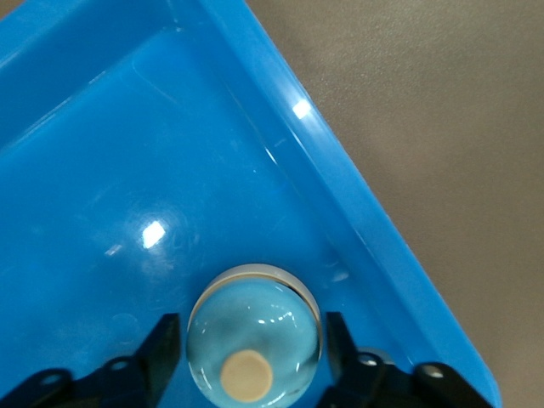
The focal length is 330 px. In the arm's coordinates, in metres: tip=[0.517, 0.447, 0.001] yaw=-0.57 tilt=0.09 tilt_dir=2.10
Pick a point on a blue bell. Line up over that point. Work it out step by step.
Blue bell: at (255, 344)
Where the gripper would land: (252, 325)
Gap right in the image ≈ 0.006 m
Gap up in the image ≈ 0.009 m (measured parallel to the ground, though from here the point appears below the landing spot)
Image right, in the arm's axes = (cos(yaw), sin(yaw)) = (cos(-0.57), sin(-0.57)) = (0.842, -0.540)
Image up, in the arm's axes = (-sin(yaw), cos(yaw)) = (0.540, 0.842)
Move = gap right × image right + gap up × image up = 0.006 × (0.842, -0.540) + 0.009 × (0.540, 0.842) = (0.010, 0.004) m
Goal = tip + move = (0.517, 0.447) + (0.010, 0.004) = (0.527, 0.451) m
Length of the move = √(0.010² + 0.004²) = 0.011 m
Lined up already (within 0.02 m)? 0.011 < 0.02, so yes
